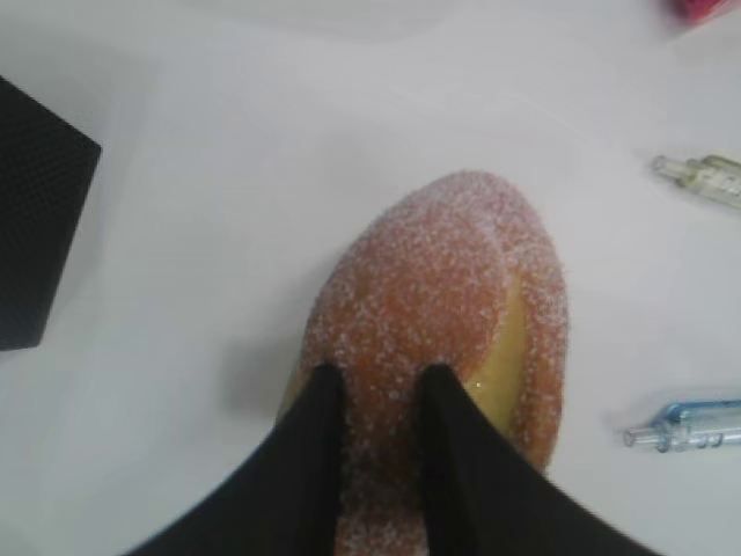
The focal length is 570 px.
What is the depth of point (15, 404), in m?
0.172
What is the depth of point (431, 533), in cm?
10.3
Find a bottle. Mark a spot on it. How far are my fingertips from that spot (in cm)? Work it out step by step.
Where the fingertips would meet: at (381, 409), depth: about 12.0 cm
Bottle: at (713, 176), depth: about 19.1 cm
Forward = object depth - fingertip depth = 19.1 - 12.0 = 7.1 cm
Right of the fingertips: about 11.1 cm
Down from the fingertips: about -5.9 cm
Total distance = sqrt(forward^2 + right^2 + down^2) = sqrt(7.1^2 + 11.1^2 + (-5.9)^2) = 14.4 cm
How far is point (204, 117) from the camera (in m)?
0.179
